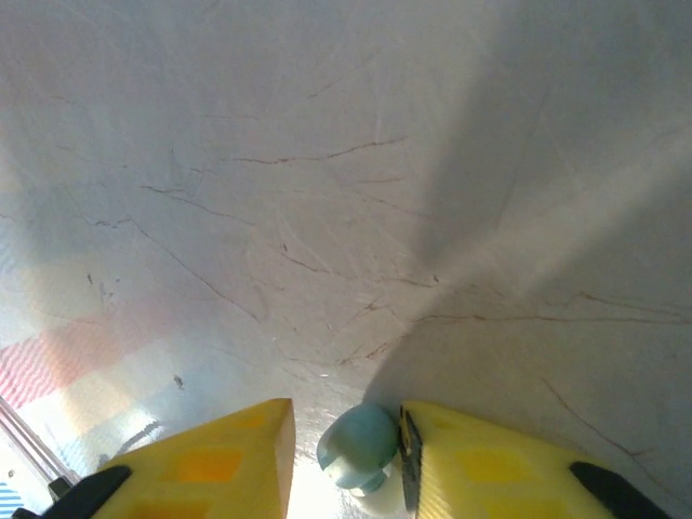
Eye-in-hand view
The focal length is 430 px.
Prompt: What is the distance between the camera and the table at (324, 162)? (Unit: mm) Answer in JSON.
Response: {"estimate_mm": 84}

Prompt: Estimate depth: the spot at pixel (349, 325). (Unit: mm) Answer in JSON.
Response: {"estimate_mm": 94}

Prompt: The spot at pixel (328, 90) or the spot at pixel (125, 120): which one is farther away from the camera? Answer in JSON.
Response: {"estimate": "spot at pixel (125, 120)"}

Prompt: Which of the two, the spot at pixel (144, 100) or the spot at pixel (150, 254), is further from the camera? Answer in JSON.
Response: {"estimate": "spot at pixel (150, 254)"}

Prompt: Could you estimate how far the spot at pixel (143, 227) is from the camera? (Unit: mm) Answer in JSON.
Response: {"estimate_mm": 135}

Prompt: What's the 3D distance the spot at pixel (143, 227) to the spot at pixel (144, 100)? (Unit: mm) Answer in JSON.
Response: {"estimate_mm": 41}

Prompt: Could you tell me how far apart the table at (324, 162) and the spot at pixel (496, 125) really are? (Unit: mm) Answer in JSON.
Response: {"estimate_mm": 34}

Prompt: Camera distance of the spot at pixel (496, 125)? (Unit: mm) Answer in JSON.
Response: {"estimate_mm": 63}

